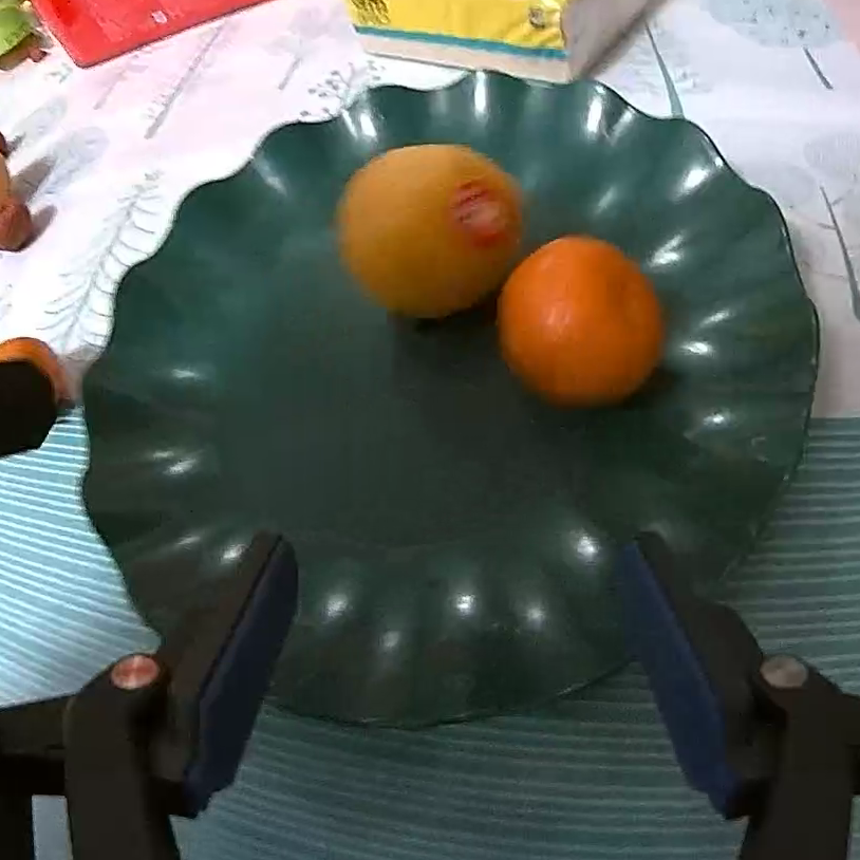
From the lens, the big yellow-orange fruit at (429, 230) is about 180 mm away.
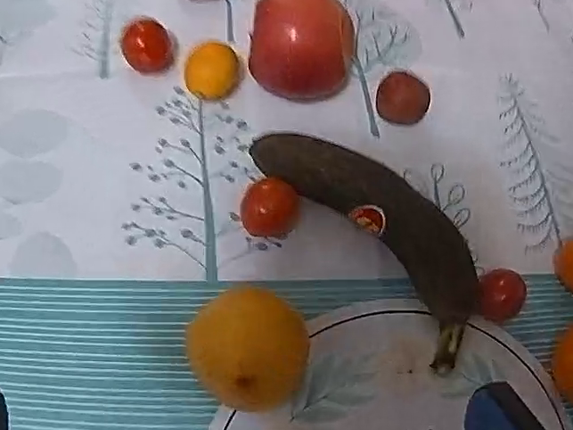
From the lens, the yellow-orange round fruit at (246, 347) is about 215 mm away.
